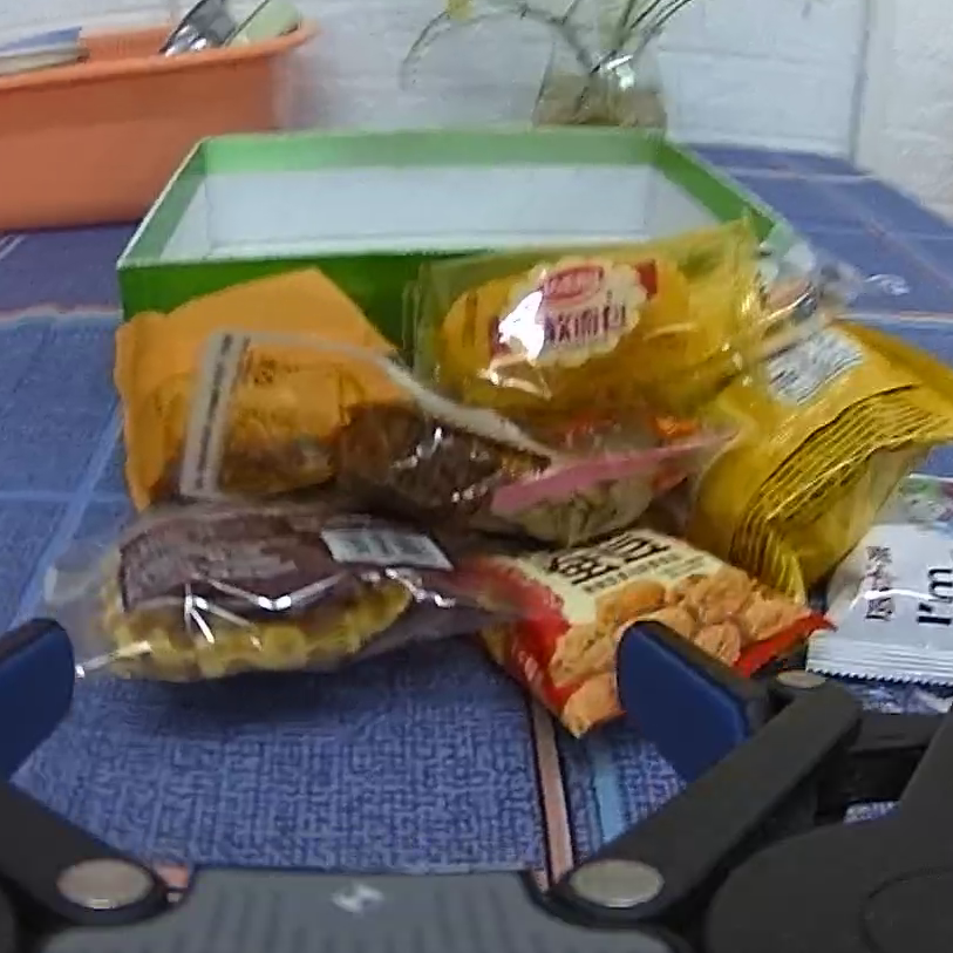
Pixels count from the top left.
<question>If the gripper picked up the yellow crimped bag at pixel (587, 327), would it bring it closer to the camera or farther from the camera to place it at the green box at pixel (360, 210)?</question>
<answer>farther</answer>
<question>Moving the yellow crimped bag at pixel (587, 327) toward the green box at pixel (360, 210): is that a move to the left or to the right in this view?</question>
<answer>left</answer>
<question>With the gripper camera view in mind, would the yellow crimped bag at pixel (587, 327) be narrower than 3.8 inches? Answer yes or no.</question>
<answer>yes</answer>
